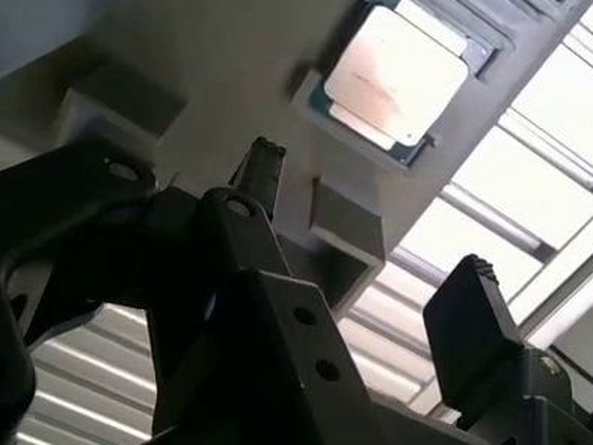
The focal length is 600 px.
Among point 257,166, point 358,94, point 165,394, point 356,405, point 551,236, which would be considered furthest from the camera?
point 551,236

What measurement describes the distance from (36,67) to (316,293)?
0.190 meters

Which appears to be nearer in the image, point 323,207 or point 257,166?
point 257,166

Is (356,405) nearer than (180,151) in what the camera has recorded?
Yes

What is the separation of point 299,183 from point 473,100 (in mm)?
78

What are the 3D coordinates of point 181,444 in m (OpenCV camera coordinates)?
(-0.013, 0.026, 0.070)

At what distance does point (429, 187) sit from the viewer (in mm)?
250

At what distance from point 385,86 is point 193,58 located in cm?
7.3

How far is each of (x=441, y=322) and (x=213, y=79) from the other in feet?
0.454

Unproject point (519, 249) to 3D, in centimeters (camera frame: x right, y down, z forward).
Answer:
(10.4, 1.3, 27.1)

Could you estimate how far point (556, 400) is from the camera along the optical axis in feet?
0.341

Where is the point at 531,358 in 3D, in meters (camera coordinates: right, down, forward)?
(0.046, 0.027, 0.113)

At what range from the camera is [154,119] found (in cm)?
21.8

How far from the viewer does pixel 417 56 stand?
0.210 metres

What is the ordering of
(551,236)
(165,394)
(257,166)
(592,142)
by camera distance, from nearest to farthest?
1. (165,394)
2. (257,166)
3. (592,142)
4. (551,236)

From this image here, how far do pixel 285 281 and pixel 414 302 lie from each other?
209 mm

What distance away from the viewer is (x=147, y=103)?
0.226 meters

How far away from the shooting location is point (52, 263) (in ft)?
0.288

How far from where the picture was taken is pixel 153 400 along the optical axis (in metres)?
0.333

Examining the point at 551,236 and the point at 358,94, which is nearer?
the point at 358,94

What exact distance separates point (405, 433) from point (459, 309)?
0.062 m

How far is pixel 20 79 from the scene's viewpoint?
240mm

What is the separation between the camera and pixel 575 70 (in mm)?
230
